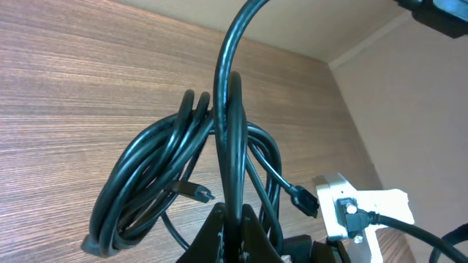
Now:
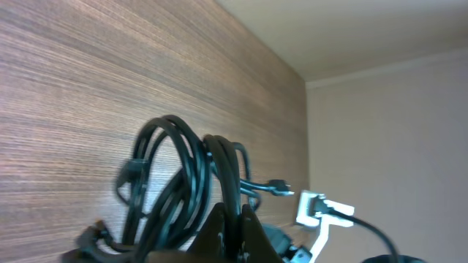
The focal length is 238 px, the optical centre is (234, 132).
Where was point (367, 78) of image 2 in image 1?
[393, 32]
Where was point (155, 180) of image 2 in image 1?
[194, 209]
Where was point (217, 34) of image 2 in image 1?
[215, 54]
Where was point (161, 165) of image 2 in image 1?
hidden
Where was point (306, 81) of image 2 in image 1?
[328, 62]
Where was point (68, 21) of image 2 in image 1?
[76, 95]
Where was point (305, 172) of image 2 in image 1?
[362, 155]
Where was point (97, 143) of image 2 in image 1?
hidden
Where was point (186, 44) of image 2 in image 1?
[187, 74]
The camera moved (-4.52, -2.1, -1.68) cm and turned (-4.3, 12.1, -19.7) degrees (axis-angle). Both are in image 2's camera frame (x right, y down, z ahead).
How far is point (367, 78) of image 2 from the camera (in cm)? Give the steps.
In image 1: (393, 32)
Lens distortion: small
Corrected for the turn = (393, 32) rotated by (4.3, -12.1, 19.7) degrees = (356, 71)
Shift in x = 356 - 367 = -11 px
Pixels from centre = 356 - 234 = 122 px
Depth = (focal length × move right - pixels from centre × move ahead) / shift = (238 × (-4.52) - 122 × (-1.68)) / (-11) = (-1075.76 - (-204.96)) / (-11) = -870.8 / (-11) = 79.2 cm
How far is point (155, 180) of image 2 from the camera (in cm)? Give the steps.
In image 1: (194, 209)
Lens distortion: small
Corrected for the turn = (194, 209) rotated by (4.3, -12.1, 19.7) degrees = (119, 167)
Shift in x = 119 - 155 = -36 px
Pixels from centre = 119 - 234 = -115 px
Depth = (focal length × move right - pixels from centre × move ahead) / shift = (238 × (-4.52) - (-115) × (-1.68)) / (-36) = (-1075.76 - 193.2) / (-36) = -1268.96 / (-36) = 35.2 cm
